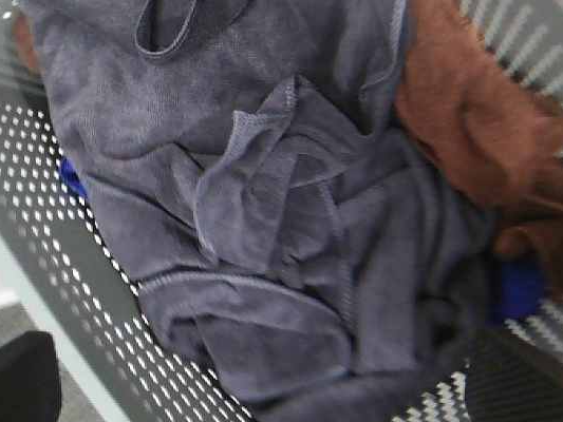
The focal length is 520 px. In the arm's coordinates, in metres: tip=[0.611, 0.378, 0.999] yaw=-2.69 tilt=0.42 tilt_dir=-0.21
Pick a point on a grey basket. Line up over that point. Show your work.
Grey basket: pixel (171, 391)
Spot straight below the gripper: (369, 252)
Gap right in the image ≈ -0.097 m
Gap up in the image ≈ -0.077 m
Image right, in the arm's axes = (cos(yaw), sin(yaw)) = (cos(-2.69), sin(-2.69)) = (-0.900, -0.436)
Image up, in the arm's axes = (-sin(yaw), cos(yaw)) = (0.436, -0.900)
Move = gap right × image right + gap up × image up = -0.097 × (-0.900, -0.436) + (-0.077) × (0.436, -0.900) = (0.054, 0.112) m
Goal = tip + move = (0.611, 0.378) + (0.054, 0.112) = (0.665, 0.490) m
Length of the move = √(0.054² + 0.112²) = 0.124 m
Lined up before moving (within 0.02 m)? 0.124 ≥ 0.02, so no
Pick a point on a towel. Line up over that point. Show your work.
Towel: pixel (276, 242)
Spot straight below the gripper: (369, 252)
Gap right in the image ≈ -0.061 m
Gap up in the image ≈ 0.001 m
Image right, in the arm's axes = (cos(yaw), sin(yaw)) = (cos(-2.69), sin(-2.69)) = (-0.900, -0.436)
Image up, in the arm's axes = (-sin(yaw), cos(yaw)) = (0.436, -0.900)
Move = gap right × image right + gap up × image up = -0.061 × (-0.900, -0.436) + 0.001 × (0.436, -0.900) = (0.055, 0.026) m
Goal = tip + move = (0.611, 0.378) + (0.055, 0.026) = (0.666, 0.404) m
Length of the move = √(0.055² + 0.026²) = 0.061 m
Lined up before moving (within 0.02 m)? 0.061 ≥ 0.02, so no
